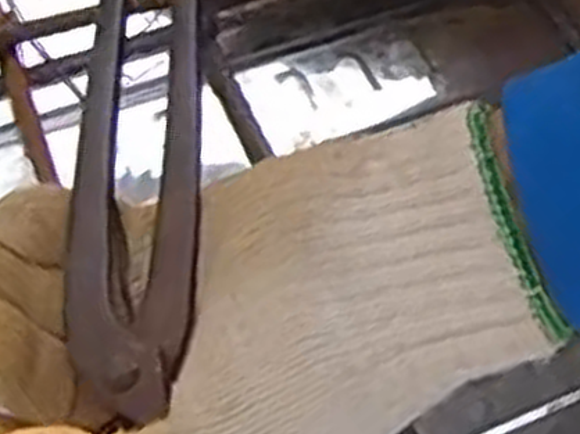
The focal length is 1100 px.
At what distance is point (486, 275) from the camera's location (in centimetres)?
25.3

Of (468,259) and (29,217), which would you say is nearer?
(468,259)

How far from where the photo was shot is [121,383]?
30.7 cm

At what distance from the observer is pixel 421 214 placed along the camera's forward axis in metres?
0.262

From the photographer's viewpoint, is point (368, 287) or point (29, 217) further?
point (29, 217)

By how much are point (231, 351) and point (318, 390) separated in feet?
0.075

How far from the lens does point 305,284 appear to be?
26.5 cm

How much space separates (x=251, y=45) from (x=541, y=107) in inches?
8.41

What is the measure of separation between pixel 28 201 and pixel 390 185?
0.364 feet

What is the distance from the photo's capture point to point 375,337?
0.258 metres

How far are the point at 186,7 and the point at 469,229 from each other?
131mm

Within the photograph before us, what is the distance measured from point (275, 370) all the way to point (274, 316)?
0.042 feet

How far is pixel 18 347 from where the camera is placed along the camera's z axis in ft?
1.006

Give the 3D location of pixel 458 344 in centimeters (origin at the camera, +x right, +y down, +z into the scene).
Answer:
(3.9, 3.0, 25.9)

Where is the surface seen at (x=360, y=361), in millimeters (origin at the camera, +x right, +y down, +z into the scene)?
(16, 33, 257)

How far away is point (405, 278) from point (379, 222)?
0.016 meters

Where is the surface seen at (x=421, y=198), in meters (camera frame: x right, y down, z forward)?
(0.032, -0.004, 0.264)

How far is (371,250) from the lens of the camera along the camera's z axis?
0.867ft

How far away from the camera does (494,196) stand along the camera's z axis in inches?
10.08

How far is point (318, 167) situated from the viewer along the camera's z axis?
284 mm
